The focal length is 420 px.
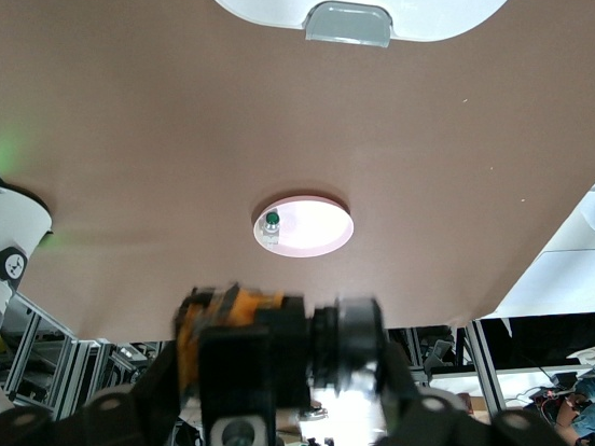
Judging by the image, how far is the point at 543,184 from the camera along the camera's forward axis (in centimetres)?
69.7

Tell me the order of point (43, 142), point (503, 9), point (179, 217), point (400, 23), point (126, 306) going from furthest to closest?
point (126, 306), point (179, 217), point (43, 142), point (503, 9), point (400, 23)

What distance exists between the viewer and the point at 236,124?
1.871ft

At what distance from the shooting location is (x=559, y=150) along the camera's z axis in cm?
63.0

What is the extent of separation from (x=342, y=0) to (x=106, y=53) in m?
0.32

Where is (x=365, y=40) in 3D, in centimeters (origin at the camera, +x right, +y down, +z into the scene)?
(5.1, -13.6, 30.5)

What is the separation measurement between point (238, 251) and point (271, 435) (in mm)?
718

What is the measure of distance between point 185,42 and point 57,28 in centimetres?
13.5

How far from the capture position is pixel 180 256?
0.85 meters

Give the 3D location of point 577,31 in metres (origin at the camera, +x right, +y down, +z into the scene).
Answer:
(0.327, -0.223, 0.469)

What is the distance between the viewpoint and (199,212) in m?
0.73

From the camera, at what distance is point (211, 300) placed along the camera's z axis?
156 millimetres

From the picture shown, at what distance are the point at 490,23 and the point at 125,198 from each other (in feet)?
1.92

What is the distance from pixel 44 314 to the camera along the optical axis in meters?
1.05

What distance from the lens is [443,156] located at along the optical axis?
635 millimetres

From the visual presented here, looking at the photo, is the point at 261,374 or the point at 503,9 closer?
the point at 261,374

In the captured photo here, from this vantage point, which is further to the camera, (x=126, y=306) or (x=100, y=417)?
(x=126, y=306)

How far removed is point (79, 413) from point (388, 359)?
0.308 feet

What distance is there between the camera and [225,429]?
0.427 ft

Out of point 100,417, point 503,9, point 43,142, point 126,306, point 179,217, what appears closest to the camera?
point 100,417

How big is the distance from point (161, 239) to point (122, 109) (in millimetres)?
312

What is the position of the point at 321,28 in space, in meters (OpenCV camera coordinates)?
(0.018, -0.141, 0.298)

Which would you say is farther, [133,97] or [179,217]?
[179,217]
